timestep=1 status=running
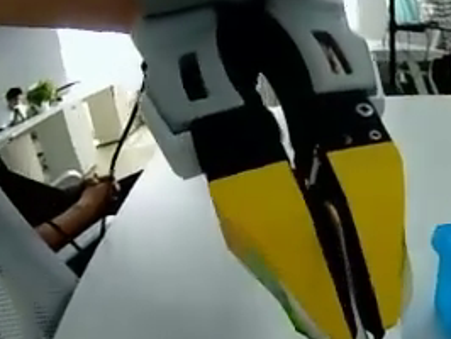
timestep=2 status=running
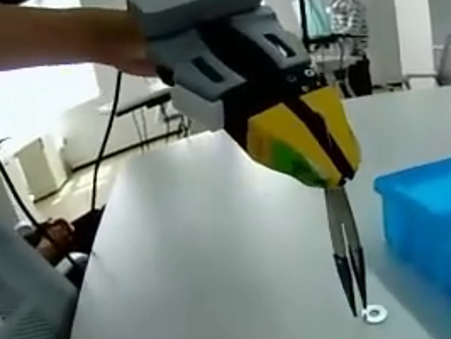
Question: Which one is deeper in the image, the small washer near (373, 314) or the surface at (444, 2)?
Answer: The surface at (444, 2)

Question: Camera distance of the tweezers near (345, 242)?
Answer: 0.17 m

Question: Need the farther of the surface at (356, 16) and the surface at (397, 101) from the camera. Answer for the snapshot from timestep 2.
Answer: The surface at (356, 16)

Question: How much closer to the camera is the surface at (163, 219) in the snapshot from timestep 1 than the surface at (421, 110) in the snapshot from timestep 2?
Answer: 0.26 m

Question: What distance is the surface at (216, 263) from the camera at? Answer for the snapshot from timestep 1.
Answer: 0.27 m

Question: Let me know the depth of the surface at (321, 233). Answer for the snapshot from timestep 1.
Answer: 0.08 m

